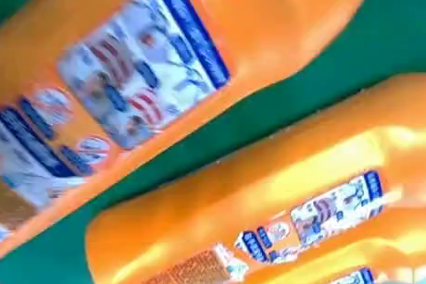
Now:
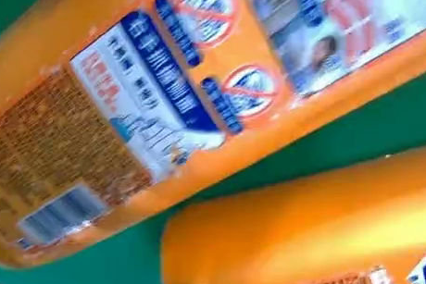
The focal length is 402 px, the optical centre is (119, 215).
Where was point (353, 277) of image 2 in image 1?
[204, 251]
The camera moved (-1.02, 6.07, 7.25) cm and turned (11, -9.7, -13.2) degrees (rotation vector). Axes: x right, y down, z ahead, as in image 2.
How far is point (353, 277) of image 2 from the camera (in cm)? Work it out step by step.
Match in image 1: (204, 251)
Lens distortion: small
Corrected for the turn = (204, 251) rotated by (-11, 9.7, 13.2) degrees = (262, 364)
Parallax in x = 262 - 353 = -91 px
Pixels from centre = 262 - 119 = 143 px
Depth = (focal length * move right - pixels from centre * move ahead) / parallax = (402 * (-1.02) - 143 * 7.25) / (-91) = (-410.04 - 1036.75) / (-91) = -1446.79 / (-91) = 15.9 cm
